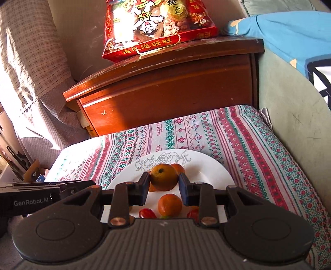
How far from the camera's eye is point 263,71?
0.842 ft

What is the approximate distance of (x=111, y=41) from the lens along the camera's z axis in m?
0.44

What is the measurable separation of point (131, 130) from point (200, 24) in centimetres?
37.5

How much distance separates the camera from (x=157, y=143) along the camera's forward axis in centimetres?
32.6

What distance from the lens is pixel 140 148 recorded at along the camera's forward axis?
0.33 m

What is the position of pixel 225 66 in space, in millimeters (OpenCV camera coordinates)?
(129, -152, 278)

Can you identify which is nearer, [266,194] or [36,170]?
[266,194]

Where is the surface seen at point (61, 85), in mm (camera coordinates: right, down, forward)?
(-428, -228, 521)

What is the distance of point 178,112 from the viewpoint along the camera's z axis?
36.0 centimetres

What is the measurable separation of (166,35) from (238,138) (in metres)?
0.38

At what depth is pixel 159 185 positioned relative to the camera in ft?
0.46

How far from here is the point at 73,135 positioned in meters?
0.57

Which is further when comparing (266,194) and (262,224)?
(266,194)

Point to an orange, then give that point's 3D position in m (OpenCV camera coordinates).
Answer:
(163, 176), at (0.001, 0.034, 0.139)

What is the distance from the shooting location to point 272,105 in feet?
0.84

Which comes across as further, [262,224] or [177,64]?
[177,64]

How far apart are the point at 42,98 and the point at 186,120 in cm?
53.6

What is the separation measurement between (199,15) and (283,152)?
0.42m
